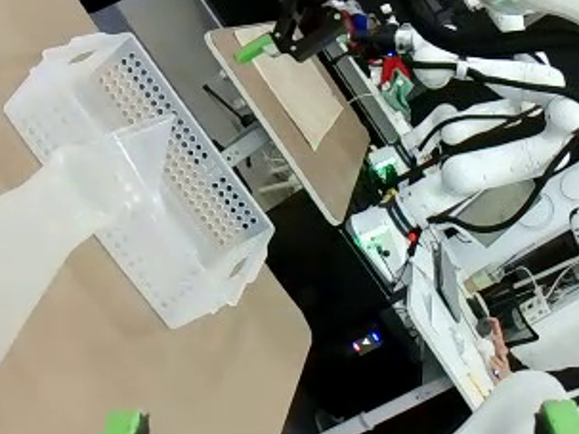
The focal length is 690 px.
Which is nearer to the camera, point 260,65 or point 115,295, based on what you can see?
point 115,295

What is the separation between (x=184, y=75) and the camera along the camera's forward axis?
370.4cm

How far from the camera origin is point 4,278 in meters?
0.359

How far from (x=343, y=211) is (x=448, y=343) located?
493 millimetres

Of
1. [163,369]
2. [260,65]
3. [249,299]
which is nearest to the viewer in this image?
[163,369]

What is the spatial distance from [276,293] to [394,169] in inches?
66.86

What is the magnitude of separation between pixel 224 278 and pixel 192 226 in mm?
118

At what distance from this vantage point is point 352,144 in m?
2.345

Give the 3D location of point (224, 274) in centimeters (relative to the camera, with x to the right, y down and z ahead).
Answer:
(-6.9, 6.0, 72.6)

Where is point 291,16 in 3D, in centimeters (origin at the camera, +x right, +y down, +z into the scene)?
(0.0, -17.4, 58.6)

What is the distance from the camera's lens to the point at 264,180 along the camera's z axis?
275.4 centimetres

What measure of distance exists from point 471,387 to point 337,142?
2.834 ft

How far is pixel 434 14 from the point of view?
1.962ft

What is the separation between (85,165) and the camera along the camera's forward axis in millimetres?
359

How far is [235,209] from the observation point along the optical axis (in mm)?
815

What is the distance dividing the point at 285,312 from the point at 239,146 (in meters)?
0.939

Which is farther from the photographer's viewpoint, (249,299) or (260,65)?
(260,65)

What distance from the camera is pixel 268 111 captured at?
1.786 metres

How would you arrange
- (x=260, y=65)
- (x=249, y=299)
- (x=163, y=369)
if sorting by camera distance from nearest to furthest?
(x=163, y=369) < (x=249, y=299) < (x=260, y=65)

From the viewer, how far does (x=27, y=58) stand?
2.288 ft

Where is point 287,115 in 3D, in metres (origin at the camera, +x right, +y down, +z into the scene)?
(-0.007, -0.282, 1.917)

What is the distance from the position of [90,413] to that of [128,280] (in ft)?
0.558
